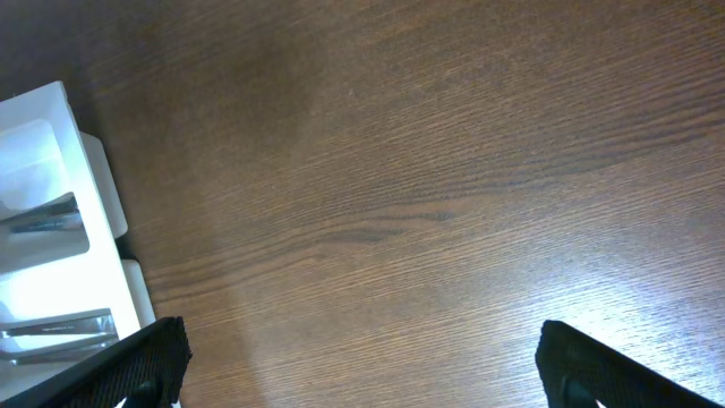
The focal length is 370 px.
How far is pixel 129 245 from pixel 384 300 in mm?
215

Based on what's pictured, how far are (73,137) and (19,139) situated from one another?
0.224ft

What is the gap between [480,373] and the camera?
0.881 ft

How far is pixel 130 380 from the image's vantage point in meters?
0.07

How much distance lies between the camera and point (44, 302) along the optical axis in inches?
12.50

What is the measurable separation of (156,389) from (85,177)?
0.22 meters

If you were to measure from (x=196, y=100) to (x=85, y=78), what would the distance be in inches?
3.93

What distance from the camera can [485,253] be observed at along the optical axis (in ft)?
0.86

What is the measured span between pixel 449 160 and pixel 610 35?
130 mm

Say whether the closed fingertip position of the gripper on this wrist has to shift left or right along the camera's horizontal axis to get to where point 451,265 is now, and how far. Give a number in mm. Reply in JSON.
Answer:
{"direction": "right", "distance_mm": 67}

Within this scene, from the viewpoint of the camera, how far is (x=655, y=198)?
242 mm

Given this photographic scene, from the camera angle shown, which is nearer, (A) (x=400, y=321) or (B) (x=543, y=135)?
(B) (x=543, y=135)

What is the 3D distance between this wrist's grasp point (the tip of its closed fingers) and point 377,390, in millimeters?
217

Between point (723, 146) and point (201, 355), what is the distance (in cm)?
40.4

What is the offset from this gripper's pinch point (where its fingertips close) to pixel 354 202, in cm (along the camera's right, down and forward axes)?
(-0.4, -3.5, 17.7)

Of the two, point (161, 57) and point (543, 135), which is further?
point (161, 57)

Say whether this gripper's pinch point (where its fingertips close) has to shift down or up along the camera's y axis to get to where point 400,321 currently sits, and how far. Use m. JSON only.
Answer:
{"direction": "down", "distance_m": 0.054}

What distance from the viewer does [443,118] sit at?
10.14 inches

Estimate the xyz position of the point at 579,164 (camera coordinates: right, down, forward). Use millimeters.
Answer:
(149, -26, 247)

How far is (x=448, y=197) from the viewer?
0.26 metres

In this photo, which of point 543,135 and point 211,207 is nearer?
point 543,135

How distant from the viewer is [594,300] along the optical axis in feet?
0.83

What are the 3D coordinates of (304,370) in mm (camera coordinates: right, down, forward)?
(-43, 132, 289)

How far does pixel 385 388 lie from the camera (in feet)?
0.92

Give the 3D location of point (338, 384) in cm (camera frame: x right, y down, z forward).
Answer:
(-1.6, 14.2, 28.6)
